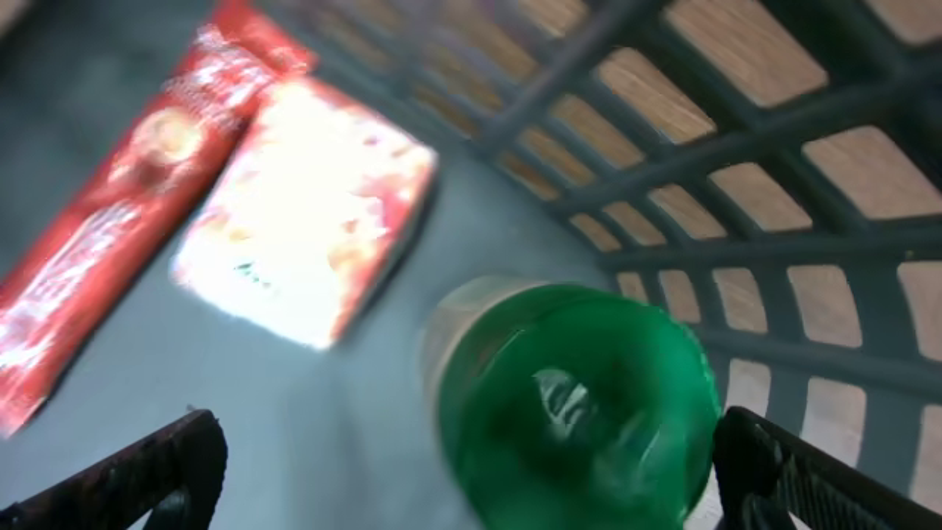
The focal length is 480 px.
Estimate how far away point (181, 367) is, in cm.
16.4
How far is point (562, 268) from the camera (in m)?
0.193
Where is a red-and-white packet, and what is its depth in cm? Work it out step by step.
Pixel: (308, 206)
Edge pixels: (226, 171), (386, 261)
Size in the image = sqrt((386 - 226)**2 + (261 - 171)**2) = 184 px
True size ~ 5.9 cm
Depth = focal length * true size / size in the image = 480 * 5.9 / 184 = 15.4 cm
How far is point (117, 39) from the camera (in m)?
0.151
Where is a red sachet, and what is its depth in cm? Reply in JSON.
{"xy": [102, 221], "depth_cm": 15.1}
